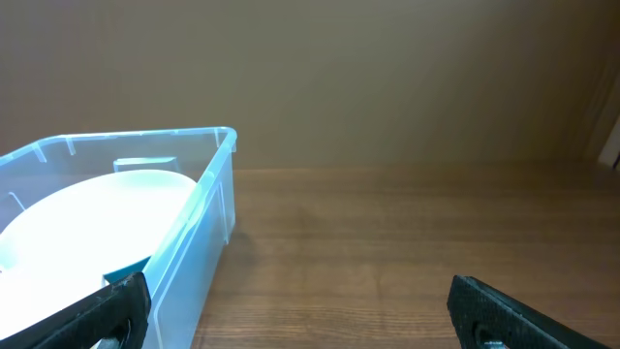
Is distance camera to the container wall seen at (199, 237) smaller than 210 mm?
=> No
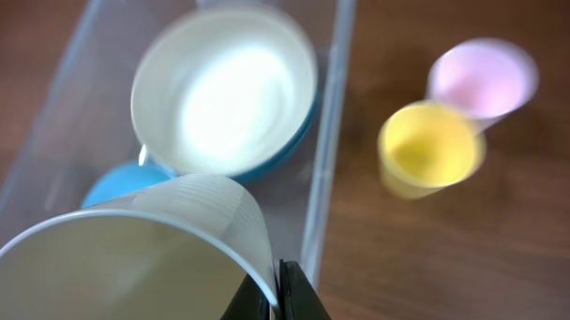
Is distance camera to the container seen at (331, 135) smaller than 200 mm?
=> No
